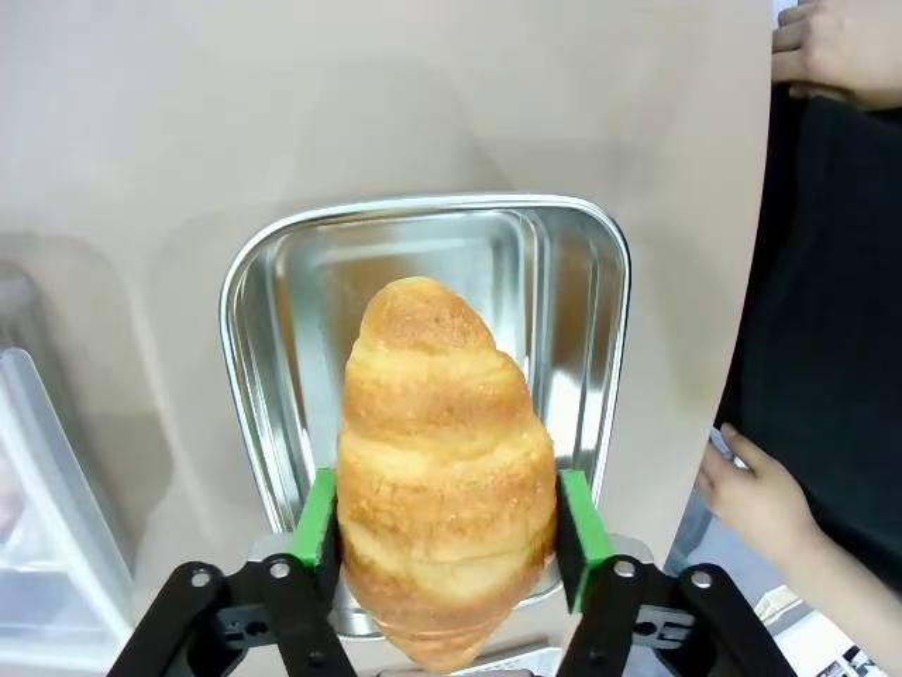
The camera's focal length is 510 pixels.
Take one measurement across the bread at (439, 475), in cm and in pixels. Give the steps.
Real size ≈ 5.3 cm
Endpoints: (336, 475), (555, 475)
Size in pixels = 555 - 336 = 219 px
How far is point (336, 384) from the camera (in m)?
0.206
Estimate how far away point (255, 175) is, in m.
0.167
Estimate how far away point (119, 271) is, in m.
0.165
